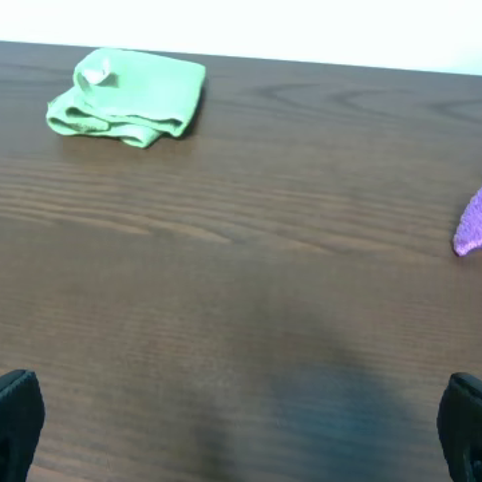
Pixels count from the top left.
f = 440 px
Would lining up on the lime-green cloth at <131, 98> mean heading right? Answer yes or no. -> No.
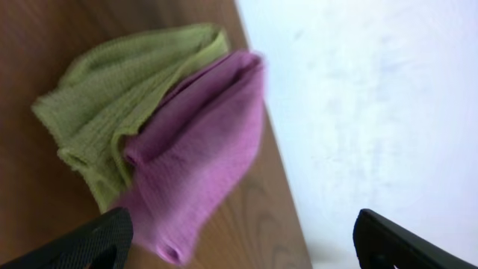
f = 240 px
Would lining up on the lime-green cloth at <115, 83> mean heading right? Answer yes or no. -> No.
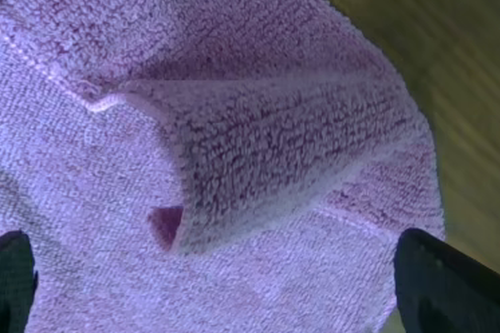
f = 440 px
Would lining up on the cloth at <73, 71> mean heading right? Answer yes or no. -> No.
